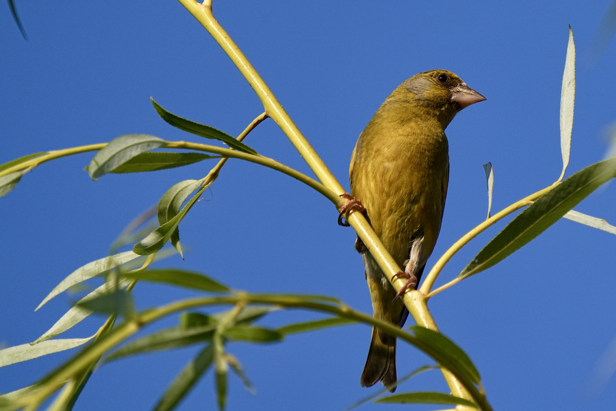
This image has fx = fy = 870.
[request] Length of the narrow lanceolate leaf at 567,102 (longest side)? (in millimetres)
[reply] Approximately 80 mm
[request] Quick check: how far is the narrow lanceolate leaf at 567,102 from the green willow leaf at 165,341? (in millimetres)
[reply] Approximately 257 mm
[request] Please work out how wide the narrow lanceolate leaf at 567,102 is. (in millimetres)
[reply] Approximately 7 mm
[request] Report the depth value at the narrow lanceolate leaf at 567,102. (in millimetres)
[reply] Approximately 459 mm
